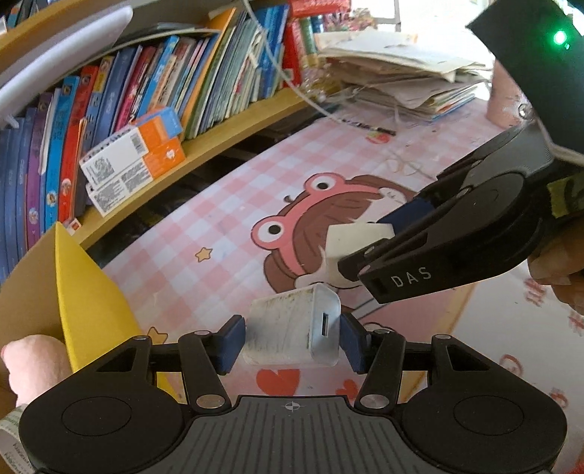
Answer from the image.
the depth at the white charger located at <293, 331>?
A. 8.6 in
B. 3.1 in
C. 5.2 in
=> C
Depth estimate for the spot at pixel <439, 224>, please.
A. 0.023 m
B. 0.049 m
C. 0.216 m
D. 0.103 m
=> D
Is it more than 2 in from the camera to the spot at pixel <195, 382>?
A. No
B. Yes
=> B
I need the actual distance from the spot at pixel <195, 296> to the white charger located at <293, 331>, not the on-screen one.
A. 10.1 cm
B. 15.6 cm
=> B
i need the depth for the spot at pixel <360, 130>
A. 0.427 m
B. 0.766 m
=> A
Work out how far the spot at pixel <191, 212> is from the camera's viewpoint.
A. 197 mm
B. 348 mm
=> B
